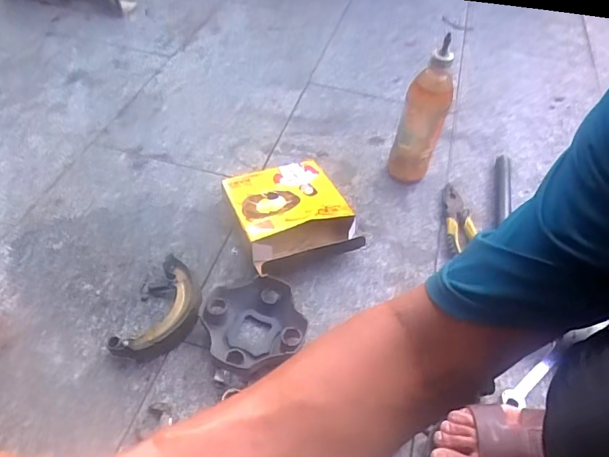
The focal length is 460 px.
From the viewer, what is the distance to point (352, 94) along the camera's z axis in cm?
88.7

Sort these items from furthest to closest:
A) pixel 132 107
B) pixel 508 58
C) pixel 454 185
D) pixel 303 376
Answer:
pixel 508 58, pixel 132 107, pixel 454 185, pixel 303 376

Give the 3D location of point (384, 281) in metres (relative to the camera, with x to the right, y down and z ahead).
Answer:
(0.110, 0.073, 0.637)

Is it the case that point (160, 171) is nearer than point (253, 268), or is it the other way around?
point (253, 268)

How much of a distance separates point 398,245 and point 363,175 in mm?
139

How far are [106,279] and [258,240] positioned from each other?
8.44 inches

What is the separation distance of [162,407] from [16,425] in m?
0.155

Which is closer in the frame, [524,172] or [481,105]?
[524,172]

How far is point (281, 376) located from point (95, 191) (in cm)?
54.8

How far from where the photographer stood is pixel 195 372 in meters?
0.546

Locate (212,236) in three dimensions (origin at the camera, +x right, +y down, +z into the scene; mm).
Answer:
(-134, 12, 677)

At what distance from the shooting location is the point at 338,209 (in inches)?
24.69

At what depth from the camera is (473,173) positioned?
0.769 m

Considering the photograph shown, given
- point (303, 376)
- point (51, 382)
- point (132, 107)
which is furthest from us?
point (132, 107)

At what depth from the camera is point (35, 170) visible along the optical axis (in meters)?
0.741

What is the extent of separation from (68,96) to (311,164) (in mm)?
508

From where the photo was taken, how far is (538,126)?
845 mm

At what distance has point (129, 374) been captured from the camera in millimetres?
538

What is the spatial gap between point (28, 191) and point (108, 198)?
12.8 cm

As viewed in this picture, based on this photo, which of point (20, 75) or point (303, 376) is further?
point (20, 75)

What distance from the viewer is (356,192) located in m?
0.729

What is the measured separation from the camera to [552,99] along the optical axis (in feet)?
2.929

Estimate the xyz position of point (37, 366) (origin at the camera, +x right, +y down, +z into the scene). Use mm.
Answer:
(-312, 162, 540)
